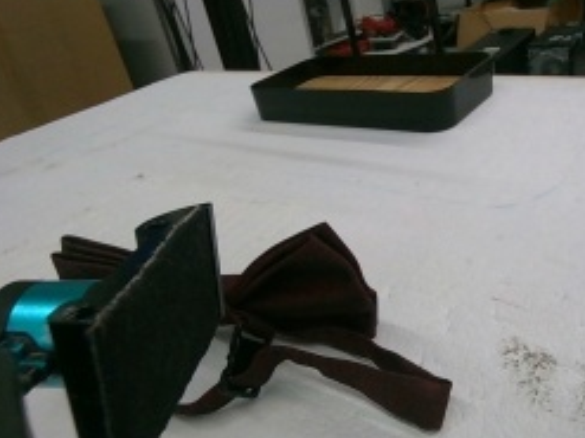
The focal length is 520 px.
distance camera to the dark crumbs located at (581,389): 148 mm
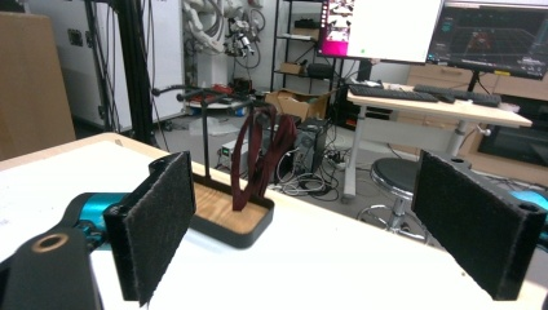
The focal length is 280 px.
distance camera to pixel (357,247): 416 mm
